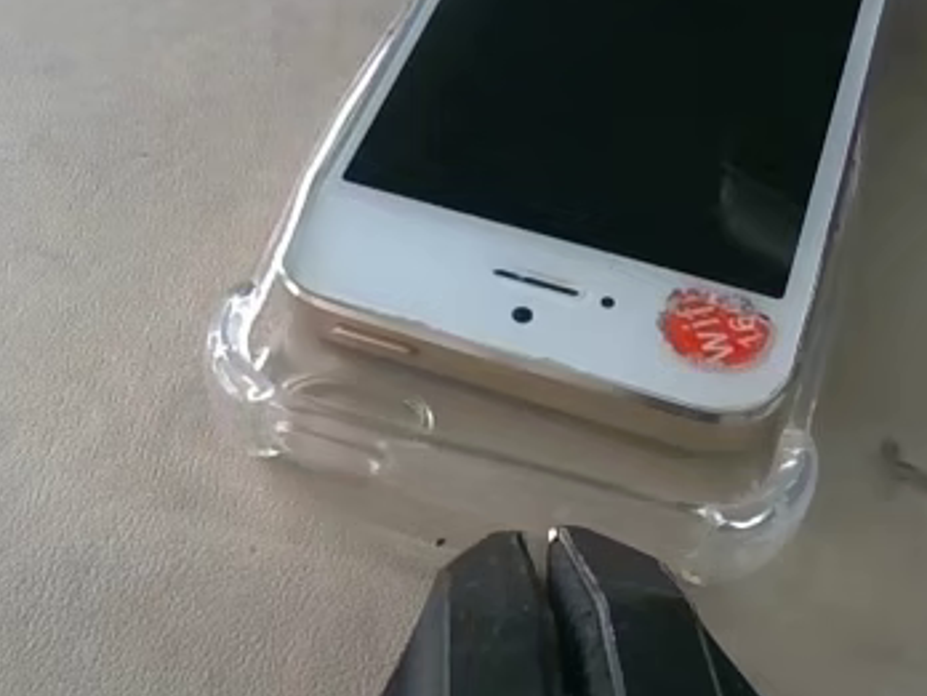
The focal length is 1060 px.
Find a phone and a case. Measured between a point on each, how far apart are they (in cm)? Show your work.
Phone: at (576, 188), depth ~ 11.1 cm
Case: at (486, 460), depth ~ 10.7 cm
Gap across the image ~ 3.0 cm
Depth gap = 11.1 - 10.7 = 0.4 cm
Total distance = sqrt(gap across the image**2 + depth gap**2) = sqrt(3.0**2 + 0.4**2) = 3.0 cm
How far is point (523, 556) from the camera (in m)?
0.112
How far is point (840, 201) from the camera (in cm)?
11.2
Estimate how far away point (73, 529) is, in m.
0.117
